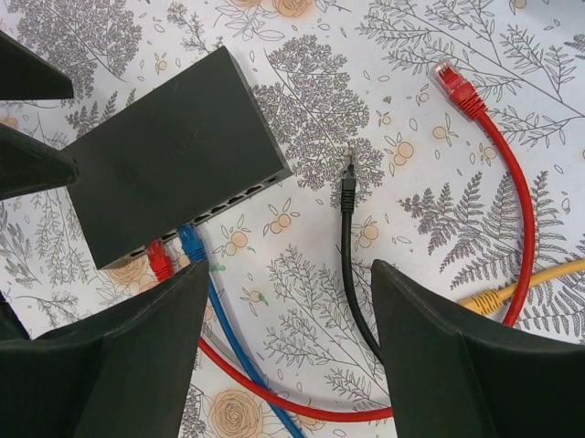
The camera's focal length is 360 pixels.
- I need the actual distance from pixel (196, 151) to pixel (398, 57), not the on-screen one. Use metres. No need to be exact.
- Roughly 0.15 m.
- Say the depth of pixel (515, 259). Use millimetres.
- 222 mm.
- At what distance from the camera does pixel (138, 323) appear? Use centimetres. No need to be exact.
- It's 8 cm away.
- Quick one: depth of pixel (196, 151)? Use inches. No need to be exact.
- It's about 10 in away.
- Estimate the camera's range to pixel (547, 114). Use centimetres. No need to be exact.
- Somewhere near 22 cm.
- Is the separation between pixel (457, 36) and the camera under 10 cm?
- no
